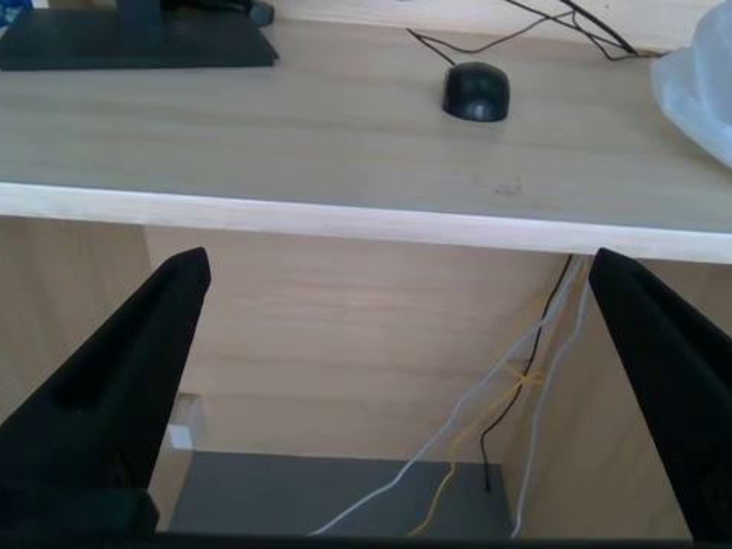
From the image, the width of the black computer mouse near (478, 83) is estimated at 0.048 metres.
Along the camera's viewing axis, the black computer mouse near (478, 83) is 0.364 metres out.
